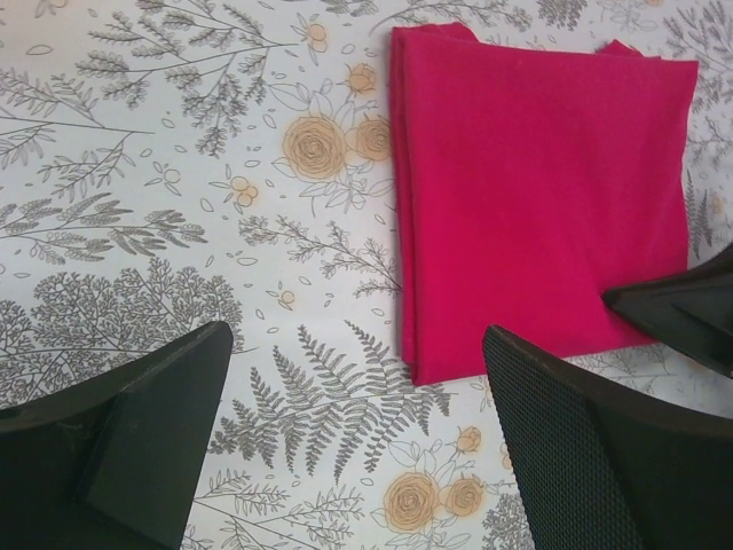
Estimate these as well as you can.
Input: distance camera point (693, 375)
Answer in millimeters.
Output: Approx. 380 millimeters
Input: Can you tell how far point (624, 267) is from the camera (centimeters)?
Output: Approx. 32.3 centimeters
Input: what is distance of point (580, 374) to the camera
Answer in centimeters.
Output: Approx. 9.9 centimeters
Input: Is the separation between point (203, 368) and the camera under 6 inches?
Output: Yes
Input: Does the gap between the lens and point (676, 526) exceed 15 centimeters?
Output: No
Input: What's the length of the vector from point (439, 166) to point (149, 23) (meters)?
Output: Approx. 0.183 meters
